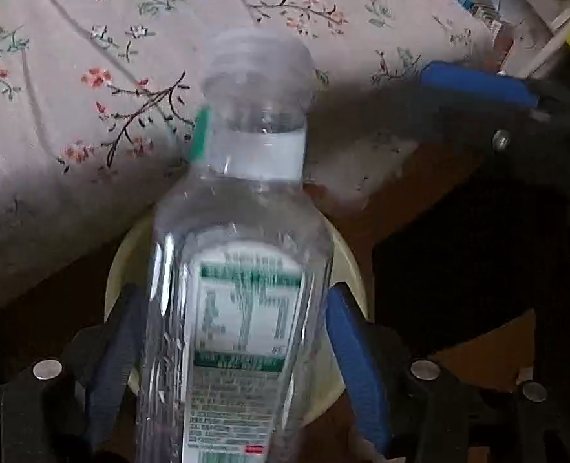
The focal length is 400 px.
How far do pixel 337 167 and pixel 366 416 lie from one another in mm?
305

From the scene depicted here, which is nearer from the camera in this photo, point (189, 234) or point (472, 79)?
point (189, 234)

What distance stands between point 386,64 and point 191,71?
0.108 metres

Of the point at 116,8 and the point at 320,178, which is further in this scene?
the point at 320,178

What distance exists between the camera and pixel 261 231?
11.2 cm

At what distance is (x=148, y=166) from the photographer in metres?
0.148

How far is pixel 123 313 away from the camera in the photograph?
0.098 metres

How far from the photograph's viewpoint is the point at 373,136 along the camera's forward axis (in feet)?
1.067

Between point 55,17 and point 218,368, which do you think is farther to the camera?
point 55,17

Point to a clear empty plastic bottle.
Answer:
(236, 326)

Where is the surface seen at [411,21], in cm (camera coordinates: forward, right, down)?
(21.8, 8.4, -12.9)

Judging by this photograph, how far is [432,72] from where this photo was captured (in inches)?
6.80

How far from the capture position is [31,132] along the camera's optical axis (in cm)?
11.6

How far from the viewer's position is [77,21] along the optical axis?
0.139 meters

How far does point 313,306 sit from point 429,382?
0.139 feet

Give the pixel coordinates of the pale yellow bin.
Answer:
[349, 274]

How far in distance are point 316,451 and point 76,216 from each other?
1.722 feet

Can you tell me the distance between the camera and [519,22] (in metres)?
0.753

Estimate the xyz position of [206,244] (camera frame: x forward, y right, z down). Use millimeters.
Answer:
(107, -21, 4)
